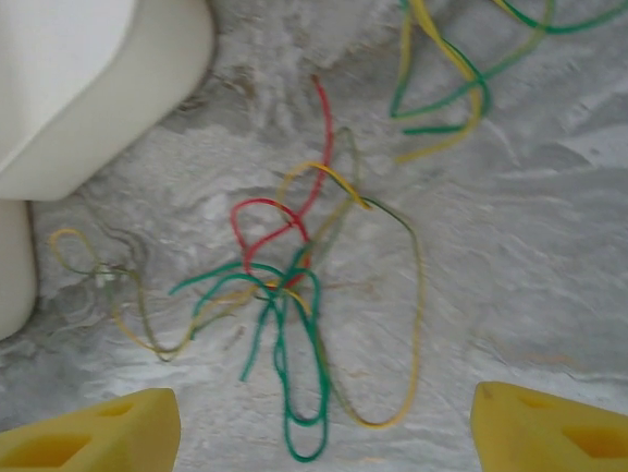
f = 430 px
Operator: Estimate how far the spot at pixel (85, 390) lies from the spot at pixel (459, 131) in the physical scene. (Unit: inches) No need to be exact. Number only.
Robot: 14
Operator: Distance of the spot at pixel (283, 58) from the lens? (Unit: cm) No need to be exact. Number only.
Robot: 28
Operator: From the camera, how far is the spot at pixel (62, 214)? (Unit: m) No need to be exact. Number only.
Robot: 0.40
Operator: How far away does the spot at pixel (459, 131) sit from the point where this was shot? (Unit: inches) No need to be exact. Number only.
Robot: 9
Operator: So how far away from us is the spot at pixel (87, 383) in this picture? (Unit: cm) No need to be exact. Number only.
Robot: 36
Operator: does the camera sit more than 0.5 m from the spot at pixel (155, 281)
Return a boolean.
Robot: False
